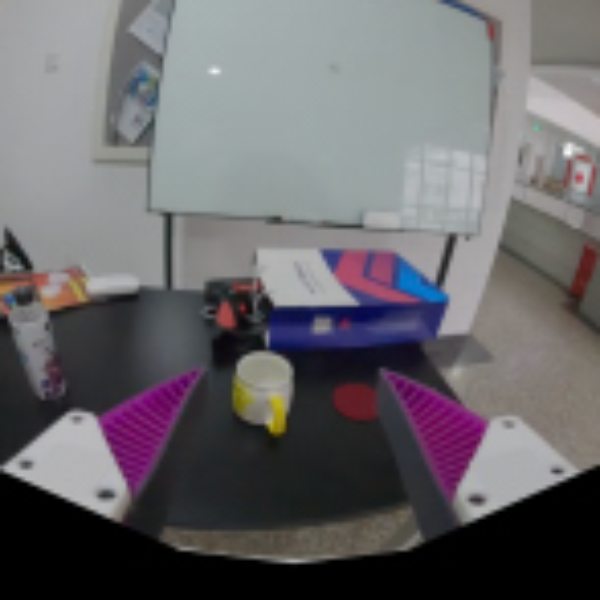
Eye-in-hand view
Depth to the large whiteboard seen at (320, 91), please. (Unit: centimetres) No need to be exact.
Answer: Around 97 cm.
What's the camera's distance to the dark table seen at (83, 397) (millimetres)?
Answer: Around 488 mm.
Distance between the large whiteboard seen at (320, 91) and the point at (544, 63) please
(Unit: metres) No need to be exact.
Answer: Around 4.21 m.
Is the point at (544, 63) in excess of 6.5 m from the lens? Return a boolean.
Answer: False
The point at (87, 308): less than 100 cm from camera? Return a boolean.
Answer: True
